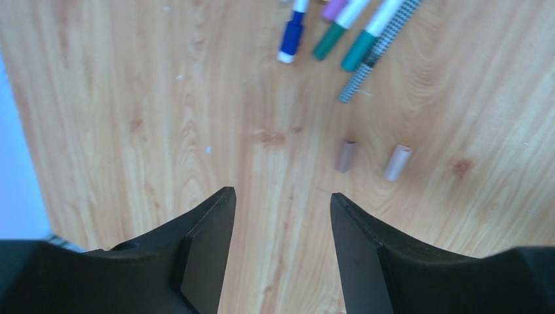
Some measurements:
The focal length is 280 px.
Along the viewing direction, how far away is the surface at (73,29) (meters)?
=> 0.327 m
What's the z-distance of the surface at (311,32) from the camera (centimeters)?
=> 23.1 cm
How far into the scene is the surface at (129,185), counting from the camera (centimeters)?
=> 39.7 cm
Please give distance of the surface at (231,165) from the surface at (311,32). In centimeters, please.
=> 16.1 cm
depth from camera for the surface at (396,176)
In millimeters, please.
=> 243 mm
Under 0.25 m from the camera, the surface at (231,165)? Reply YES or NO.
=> NO
